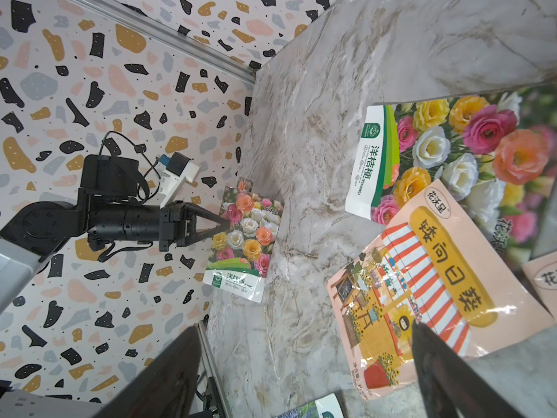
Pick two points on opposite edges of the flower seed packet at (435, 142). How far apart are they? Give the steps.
True span ≈ 17.3 cm
Edge pixels: (365, 122), (554, 178)
Span in the image = √((554 - 365)² + (178 - 122)²) = 197 px
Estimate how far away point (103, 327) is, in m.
0.643
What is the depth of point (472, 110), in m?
0.194
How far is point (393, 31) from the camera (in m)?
0.282
